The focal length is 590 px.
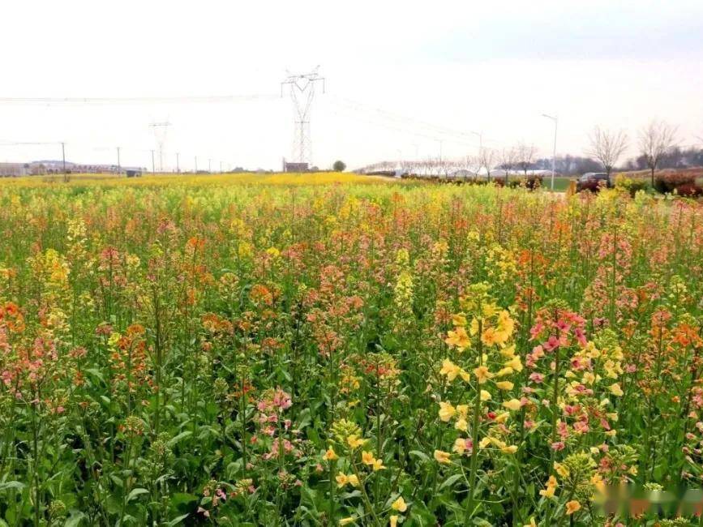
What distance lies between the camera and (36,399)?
2914 mm

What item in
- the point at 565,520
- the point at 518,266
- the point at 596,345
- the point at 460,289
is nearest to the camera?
the point at 565,520

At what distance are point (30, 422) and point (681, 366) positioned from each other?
13.1 ft

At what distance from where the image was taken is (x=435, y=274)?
5.14m

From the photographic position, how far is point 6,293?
5335mm

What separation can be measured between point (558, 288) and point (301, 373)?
141 inches

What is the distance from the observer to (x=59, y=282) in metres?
4.86

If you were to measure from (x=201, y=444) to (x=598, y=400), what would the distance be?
2370 millimetres

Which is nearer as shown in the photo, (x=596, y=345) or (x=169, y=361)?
(x=596, y=345)

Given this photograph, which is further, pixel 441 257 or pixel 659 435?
pixel 441 257

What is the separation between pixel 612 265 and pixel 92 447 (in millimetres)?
4776

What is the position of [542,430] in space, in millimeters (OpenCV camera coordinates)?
(1068, 935, 3370)

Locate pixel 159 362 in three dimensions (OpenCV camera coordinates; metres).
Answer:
(-1.07, 0.55, 3.26)

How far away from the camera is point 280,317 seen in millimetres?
4809

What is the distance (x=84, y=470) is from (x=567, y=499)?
10.5 ft

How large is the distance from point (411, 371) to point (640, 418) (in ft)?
5.22

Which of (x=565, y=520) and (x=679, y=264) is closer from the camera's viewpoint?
(x=565, y=520)

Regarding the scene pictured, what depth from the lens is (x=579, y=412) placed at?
7.45 ft

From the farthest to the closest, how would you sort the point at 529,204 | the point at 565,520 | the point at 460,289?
the point at 529,204 → the point at 460,289 → the point at 565,520

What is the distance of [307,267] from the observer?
6.69 m

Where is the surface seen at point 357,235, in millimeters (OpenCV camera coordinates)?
(74, -369, 7858)

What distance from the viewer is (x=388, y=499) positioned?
8.94ft

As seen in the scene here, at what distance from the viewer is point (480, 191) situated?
831 inches
